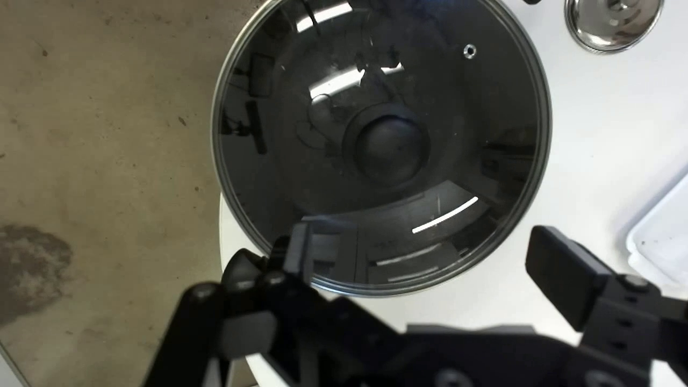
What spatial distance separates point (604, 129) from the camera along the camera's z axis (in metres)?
0.40

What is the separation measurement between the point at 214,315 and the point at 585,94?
418 mm

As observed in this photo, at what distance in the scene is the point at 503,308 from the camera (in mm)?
455

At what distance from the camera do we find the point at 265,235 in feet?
1.03

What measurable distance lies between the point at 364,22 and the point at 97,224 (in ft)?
3.89

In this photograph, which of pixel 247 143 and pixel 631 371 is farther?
pixel 247 143

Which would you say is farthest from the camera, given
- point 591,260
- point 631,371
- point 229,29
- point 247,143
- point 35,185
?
point 35,185

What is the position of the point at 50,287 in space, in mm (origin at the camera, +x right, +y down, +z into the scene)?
(-934, 297, 1252)

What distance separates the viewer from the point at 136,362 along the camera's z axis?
1335mm

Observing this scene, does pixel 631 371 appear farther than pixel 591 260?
No

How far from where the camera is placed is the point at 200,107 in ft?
3.64

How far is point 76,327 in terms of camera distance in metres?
1.29

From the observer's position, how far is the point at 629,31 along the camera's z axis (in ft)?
1.22

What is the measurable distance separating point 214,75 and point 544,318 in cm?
98.5

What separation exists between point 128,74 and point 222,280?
3.219 feet

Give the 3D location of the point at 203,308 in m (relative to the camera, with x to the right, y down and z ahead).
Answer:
(-0.036, 0.029, 0.101)

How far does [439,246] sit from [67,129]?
119.1 cm

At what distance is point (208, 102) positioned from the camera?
1108mm

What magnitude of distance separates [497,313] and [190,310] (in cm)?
43.1

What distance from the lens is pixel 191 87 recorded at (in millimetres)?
1095

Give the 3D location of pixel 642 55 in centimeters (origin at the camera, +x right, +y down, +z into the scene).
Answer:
(28.8, -13.5, 38.3)

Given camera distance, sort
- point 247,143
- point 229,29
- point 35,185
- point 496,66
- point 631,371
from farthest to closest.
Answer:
1. point 35,185
2. point 229,29
3. point 247,143
4. point 496,66
5. point 631,371

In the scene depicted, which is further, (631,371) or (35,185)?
(35,185)
